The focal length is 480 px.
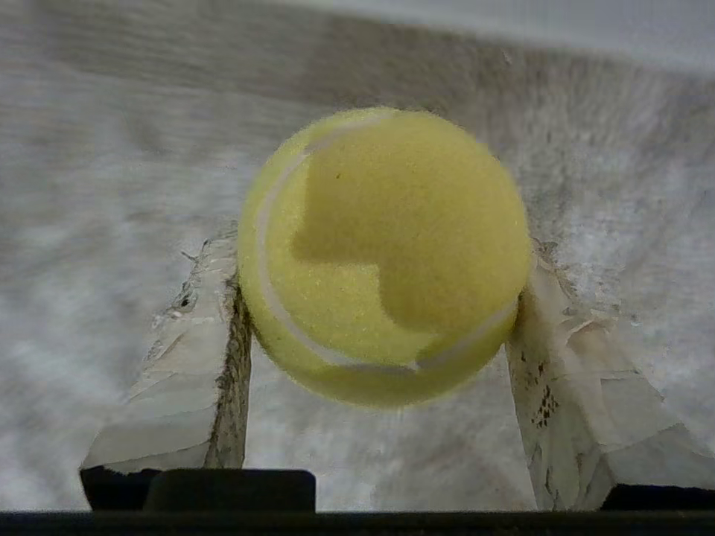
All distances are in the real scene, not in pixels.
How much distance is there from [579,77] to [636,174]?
0.135 ft

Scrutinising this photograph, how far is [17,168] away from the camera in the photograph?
158mm

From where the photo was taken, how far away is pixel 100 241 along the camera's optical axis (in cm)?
17.3

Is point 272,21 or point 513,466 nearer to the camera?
point 272,21

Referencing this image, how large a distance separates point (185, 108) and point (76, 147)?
41 mm

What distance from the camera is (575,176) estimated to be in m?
0.17

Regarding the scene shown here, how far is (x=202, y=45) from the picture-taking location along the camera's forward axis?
0.464ft

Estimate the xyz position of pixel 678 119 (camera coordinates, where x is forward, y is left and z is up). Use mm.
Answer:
(157, -102, 47)

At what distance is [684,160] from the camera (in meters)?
0.16

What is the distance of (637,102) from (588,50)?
0.02 meters

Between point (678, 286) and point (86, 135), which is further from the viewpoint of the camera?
point (678, 286)

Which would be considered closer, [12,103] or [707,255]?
[12,103]

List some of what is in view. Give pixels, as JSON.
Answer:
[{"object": "fuzzy yellow-green tennis ball", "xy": [381, 254]}]

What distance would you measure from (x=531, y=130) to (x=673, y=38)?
4.6cm

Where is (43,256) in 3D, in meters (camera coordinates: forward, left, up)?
(0.176, 0.119, 0.004)

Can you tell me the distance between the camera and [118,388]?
0.21 metres

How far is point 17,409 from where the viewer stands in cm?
21.7

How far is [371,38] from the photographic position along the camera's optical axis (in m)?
0.14
